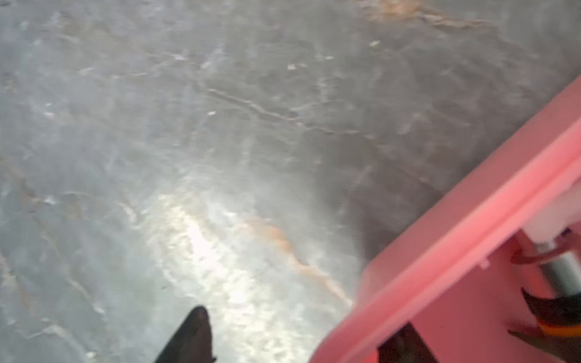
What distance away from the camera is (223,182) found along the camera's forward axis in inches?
6.36

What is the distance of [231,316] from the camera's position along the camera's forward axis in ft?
0.544

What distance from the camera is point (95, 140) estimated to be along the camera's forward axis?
0.174m

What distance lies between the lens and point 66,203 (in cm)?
17.9

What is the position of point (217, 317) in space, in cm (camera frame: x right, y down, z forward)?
(-3.0, 5.1, 16.7)

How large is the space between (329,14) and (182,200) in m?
0.096

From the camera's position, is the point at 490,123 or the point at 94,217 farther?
the point at 94,217

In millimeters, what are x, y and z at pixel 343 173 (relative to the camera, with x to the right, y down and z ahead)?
(21, -4, 150)

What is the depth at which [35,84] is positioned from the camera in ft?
0.586

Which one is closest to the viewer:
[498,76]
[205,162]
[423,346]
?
[423,346]

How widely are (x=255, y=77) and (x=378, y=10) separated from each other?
5.5 centimetres

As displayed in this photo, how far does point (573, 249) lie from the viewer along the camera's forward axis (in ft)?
0.356

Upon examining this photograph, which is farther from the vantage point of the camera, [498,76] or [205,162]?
[205,162]

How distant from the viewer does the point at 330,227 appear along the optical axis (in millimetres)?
153

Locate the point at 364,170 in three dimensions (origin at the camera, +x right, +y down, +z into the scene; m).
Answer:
(0.029, -0.005, 0.148)

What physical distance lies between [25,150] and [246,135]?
113mm

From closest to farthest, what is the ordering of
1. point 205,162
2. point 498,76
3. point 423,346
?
1. point 423,346
2. point 498,76
3. point 205,162

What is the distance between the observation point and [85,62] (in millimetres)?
172

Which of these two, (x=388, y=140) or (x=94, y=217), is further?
(x=94, y=217)

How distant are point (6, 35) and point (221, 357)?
176mm

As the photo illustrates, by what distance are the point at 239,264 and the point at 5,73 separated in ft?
0.482

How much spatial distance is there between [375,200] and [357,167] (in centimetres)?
1.3

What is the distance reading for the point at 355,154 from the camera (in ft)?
0.488
